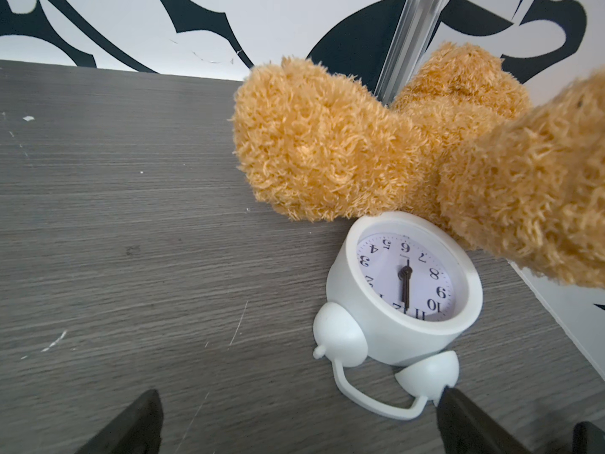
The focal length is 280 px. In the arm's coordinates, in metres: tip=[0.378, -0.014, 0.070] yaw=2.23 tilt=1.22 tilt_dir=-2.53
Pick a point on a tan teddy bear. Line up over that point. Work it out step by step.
Tan teddy bear: at (581, 185)
Where the gripper would land: (281, 442)
Offset right in the picture ≈ 0.082 m
Offset up in the picture ≈ 0.045 m
Picture right, in the arm's axes = (cos(yaw), sin(yaw)) = (cos(2.23), sin(2.23)) = (-0.612, 0.790)
Picture up, in the arm's axes = (-sin(yaw), cos(yaw)) = (-0.790, -0.612)
Move = offset right · picture right + offset up · picture up = 0.082 · (-0.612, 0.790) + 0.045 · (-0.790, -0.612) = (-0.086, 0.037) m
Target = tip + move = (0.378, -0.014) + (-0.086, 0.037) = (0.292, 0.023) m
Length of the move = √((-0.086)² + 0.037²) = 0.094 m
Lined up before the move (within 0.02 m)? 0.094 ≥ 0.02, so no
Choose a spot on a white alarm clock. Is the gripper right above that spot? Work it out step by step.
White alarm clock: at (404, 286)
Where the gripper would land: (281, 442)
Offset right in the picture ≈ 0.066 m
Offset up in the picture ≈ 0.069 m
Picture right, in the arm's axes = (cos(yaw), sin(yaw)) = (cos(2.23), sin(2.23)) = (-0.612, 0.790)
Picture up, in the arm's axes = (-sin(yaw), cos(yaw)) = (-0.790, -0.612)
Move = offset right · picture right + offset up · picture up = 0.066 · (-0.612, 0.790) + 0.069 · (-0.790, -0.612) = (-0.095, 0.010) m
Target = tip + move = (0.378, -0.014) + (-0.095, 0.010) = (0.283, -0.004) m
Length of the move = √((-0.095)² + 0.010²) = 0.096 m
Lined up (within 0.02 m)? 0.096 ≥ 0.02, so no
